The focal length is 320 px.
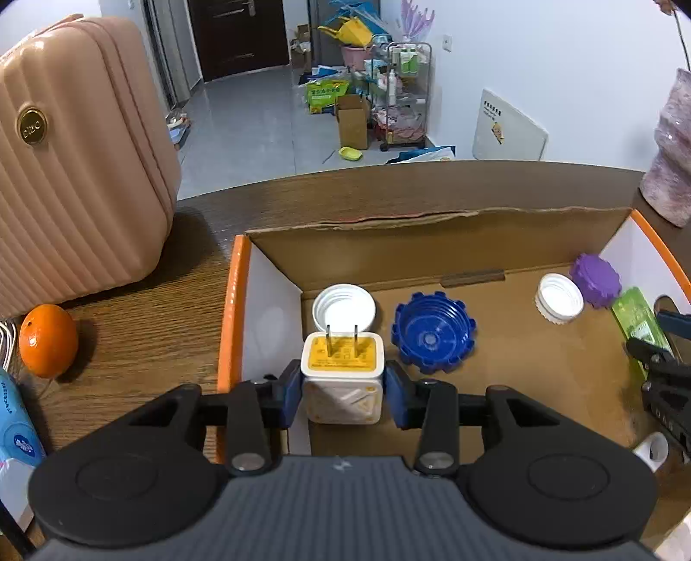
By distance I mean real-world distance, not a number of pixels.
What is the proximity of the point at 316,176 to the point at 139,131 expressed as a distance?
0.20m

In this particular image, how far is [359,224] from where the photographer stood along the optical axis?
0.634ft

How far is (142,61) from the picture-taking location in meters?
0.19

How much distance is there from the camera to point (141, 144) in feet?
0.64

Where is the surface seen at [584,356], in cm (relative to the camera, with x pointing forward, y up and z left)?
(19.3, -5.3, -18.5)

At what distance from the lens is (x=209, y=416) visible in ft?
0.28

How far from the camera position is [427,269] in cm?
23.0

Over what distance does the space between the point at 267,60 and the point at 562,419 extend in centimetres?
463.4

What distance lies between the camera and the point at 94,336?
0.22 metres

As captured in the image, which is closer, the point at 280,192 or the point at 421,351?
the point at 421,351

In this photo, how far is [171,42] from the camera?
2348 mm

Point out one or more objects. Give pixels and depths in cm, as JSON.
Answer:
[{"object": "open cardboard box", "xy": [432, 241], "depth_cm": 21.0}, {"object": "white-and-yellow plug adapter", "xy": [343, 370], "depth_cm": 13.1}]

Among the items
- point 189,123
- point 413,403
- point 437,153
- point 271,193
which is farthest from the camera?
point 189,123

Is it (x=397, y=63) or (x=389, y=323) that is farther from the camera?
(x=397, y=63)

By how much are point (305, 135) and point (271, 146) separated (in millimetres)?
253

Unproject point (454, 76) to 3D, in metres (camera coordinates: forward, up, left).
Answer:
(1.247, 1.021, -0.532)

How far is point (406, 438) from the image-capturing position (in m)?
0.17

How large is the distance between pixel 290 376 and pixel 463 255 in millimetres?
159
